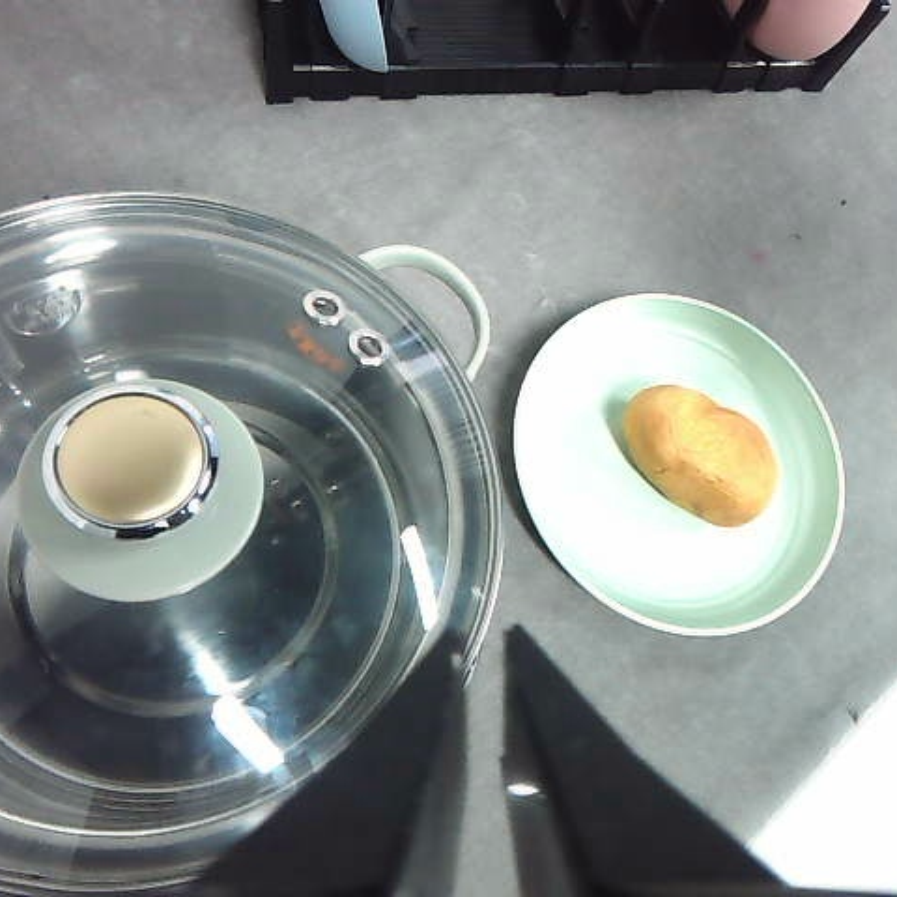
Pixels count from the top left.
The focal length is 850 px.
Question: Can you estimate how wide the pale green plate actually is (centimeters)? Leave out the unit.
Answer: 20.5

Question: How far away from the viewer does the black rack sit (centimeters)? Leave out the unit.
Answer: 56.1

